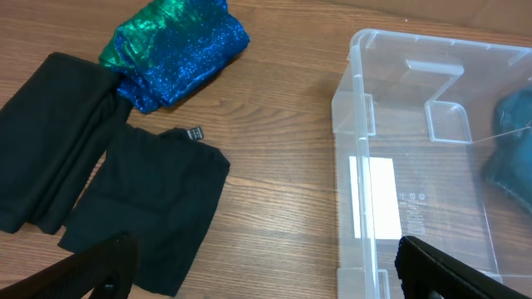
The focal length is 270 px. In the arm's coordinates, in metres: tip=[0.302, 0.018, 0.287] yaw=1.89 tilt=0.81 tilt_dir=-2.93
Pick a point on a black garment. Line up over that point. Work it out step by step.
Black garment: pixel (150, 198)
Spot straight below the gripper: (241, 246)
Gap right in the picture ≈ -0.126 m
Gap up in the picture ≈ 0.059 m
Picture right, in the arm's axes = (cos(yaw), sin(yaw)) = (cos(1.89), sin(1.89)) = (-0.314, 0.949)
Picture up, in the arm's axes = (-sin(yaw), cos(yaw)) = (-0.949, -0.314)
Move = gap right × picture right + gap up × picture up = -0.126 × (-0.314, 0.949) + 0.059 × (-0.949, -0.314) = (-0.016, -0.138) m
New position = tip + move = (0.302, 0.018) + (-0.016, -0.138) = (0.286, -0.120) m
Length of the move = √((-0.016)² + (-0.138)²) = 0.139 m
Lined up before moving (within 0.02 m)? 0.139 ≥ 0.02, so no
